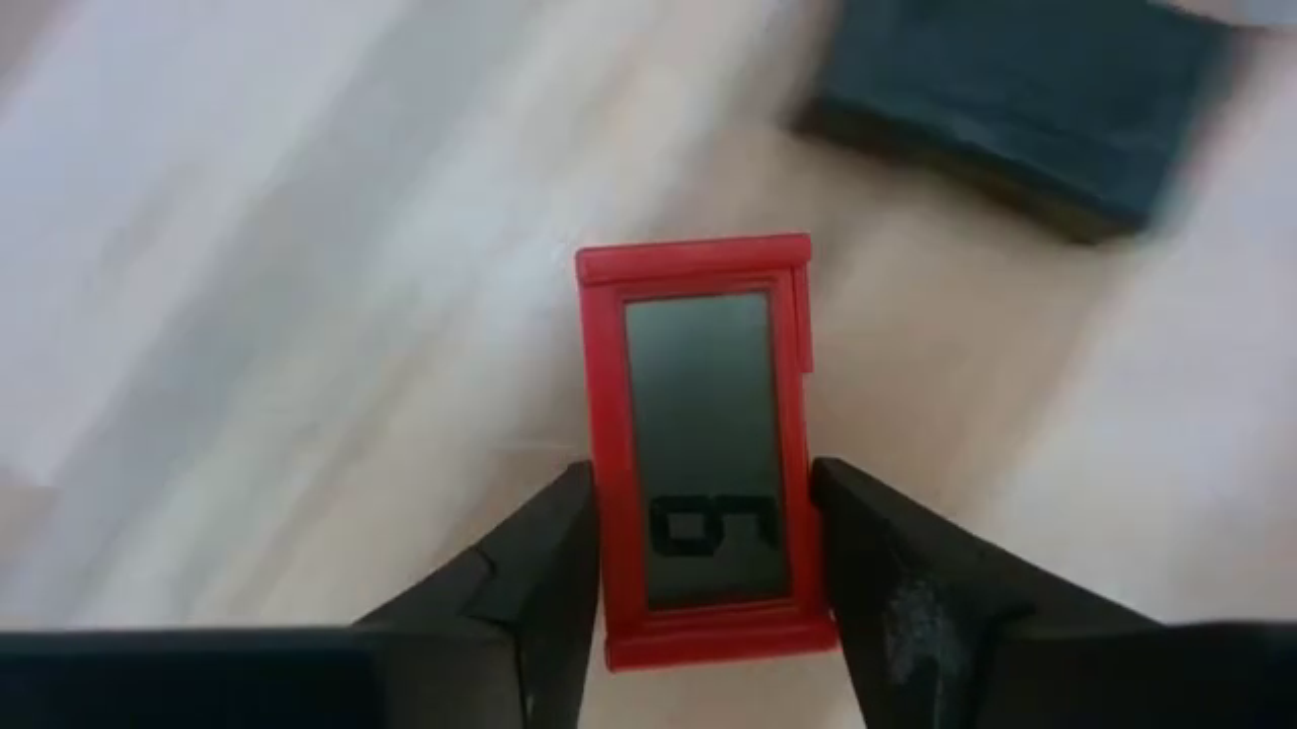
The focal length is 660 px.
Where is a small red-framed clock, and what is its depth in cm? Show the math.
Position in the image: (696, 314)
Endpoints: (692, 242), (723, 658)
Apparent span = √((723 − 692)² + (658 − 242)²) = 417 px
Physical span ≈ 6.1 cm
Depth = focal length × physical span ÷ apparent span = 660 × 6.1 ÷ 417 = 9.7 cm
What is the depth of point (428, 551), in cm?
11.2
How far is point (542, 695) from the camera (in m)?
0.07
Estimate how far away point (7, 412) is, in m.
0.11
